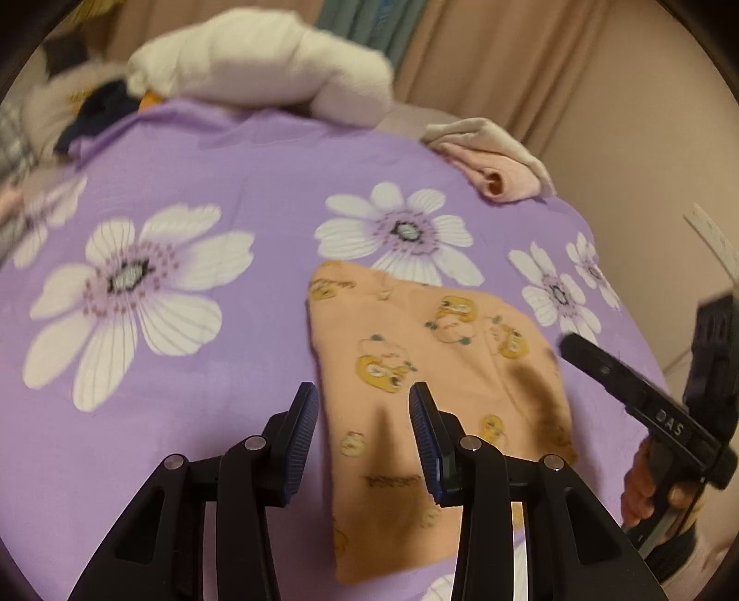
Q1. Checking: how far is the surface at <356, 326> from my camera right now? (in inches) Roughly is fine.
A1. approximately 8 inches

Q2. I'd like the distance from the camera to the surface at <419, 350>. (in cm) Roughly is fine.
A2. approximately 20 centimeters

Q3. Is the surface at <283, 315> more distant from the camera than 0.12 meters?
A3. yes

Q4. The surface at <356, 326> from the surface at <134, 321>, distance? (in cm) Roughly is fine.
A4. approximately 18 centimeters

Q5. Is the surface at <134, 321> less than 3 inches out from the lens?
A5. no

